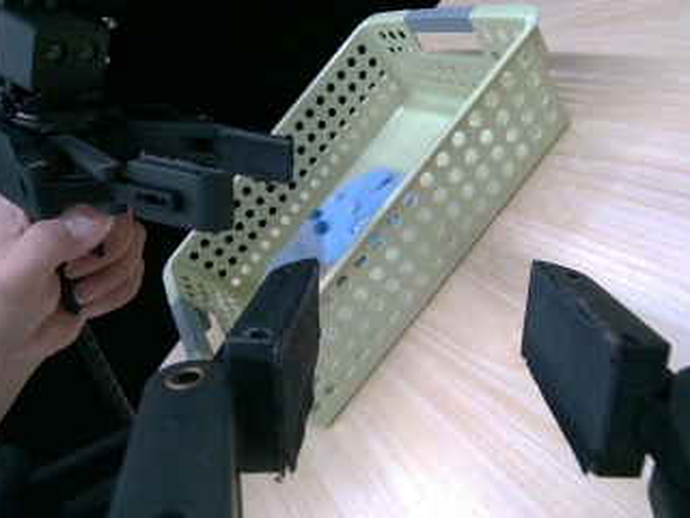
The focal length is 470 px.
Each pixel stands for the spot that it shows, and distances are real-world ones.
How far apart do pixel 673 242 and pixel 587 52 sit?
7.11 inches

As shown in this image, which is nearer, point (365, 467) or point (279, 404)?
point (279, 404)

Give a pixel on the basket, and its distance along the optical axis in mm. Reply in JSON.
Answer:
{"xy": [460, 141], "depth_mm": 271}

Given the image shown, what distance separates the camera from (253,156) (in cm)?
24.8

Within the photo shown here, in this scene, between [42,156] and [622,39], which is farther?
[622,39]

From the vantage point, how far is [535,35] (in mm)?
260

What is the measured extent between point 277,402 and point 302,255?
0.32m

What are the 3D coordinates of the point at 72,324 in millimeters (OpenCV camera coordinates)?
(-146, 35, 261)

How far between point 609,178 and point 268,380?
26.5 centimetres

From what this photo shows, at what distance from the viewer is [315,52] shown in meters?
0.74

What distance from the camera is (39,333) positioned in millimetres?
252

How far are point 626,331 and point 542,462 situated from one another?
0.17m

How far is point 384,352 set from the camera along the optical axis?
306mm

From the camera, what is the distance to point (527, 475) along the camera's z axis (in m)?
0.21

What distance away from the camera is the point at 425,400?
0.897 feet

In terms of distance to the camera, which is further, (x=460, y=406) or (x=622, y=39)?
(x=622, y=39)

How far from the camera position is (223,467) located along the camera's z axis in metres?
0.05

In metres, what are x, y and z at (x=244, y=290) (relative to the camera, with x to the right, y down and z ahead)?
(-0.095, 0.030, 0.455)
